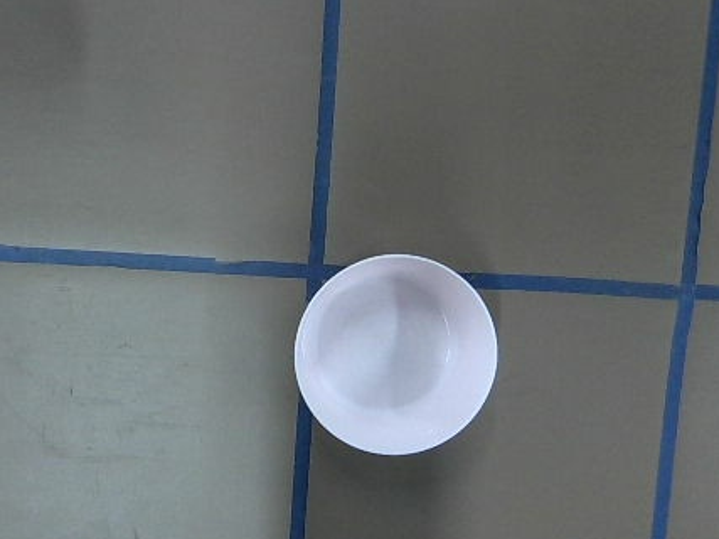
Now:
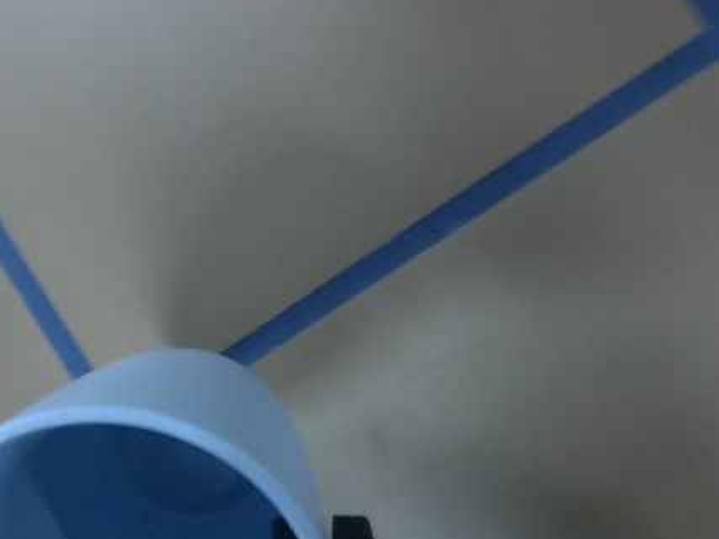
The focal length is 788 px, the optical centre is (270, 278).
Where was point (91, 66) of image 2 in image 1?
out of view
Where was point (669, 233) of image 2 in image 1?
out of view
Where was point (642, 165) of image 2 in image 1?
out of view
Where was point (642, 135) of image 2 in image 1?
out of view
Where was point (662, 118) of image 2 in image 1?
out of view
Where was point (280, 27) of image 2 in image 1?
out of view
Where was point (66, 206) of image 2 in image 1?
out of view
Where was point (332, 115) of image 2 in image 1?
out of view
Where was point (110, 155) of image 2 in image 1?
out of view
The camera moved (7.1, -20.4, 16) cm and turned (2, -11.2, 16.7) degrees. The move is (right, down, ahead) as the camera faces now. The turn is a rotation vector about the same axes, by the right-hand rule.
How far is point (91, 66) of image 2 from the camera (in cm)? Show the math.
In image 1: out of view, so can't triangulate
Estimated depth ≈ 30.9 cm
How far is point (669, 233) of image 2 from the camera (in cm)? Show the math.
In image 1: out of view, so can't triangulate
Estimated depth ≈ 28.6 cm
